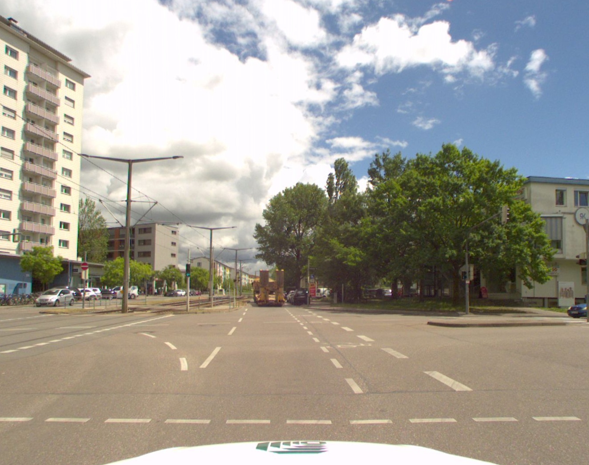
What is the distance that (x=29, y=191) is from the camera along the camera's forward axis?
60286mm

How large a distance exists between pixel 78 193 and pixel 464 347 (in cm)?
7045

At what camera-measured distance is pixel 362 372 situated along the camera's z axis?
7384 millimetres

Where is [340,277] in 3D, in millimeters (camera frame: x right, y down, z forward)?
(4951, 4918, 47069)

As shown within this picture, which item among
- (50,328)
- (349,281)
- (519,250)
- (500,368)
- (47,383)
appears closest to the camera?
(47,383)

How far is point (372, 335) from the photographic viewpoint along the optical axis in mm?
13361

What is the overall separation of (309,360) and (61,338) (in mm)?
8694

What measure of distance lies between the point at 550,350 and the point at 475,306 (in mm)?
24875

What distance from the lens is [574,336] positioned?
1224cm

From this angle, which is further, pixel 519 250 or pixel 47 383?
pixel 519 250

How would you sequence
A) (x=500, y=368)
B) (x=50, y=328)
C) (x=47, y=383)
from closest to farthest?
(x=47, y=383), (x=500, y=368), (x=50, y=328)

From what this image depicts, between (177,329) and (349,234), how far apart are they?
2721cm

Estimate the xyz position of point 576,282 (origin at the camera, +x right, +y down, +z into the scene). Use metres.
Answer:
(20.83, 3.77, 32.15)

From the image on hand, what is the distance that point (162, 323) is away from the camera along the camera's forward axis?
60.8 feet

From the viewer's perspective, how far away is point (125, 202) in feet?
88.9

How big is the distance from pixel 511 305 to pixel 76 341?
3248 cm

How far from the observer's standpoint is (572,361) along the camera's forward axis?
8.29 m

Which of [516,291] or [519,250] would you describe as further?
[516,291]

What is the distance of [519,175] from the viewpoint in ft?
104

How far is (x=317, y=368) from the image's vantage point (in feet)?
25.7

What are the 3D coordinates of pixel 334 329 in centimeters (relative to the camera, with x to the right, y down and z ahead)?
(144, 349, 1543)

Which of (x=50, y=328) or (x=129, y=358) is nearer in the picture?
(x=129, y=358)

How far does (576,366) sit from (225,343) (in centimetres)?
794
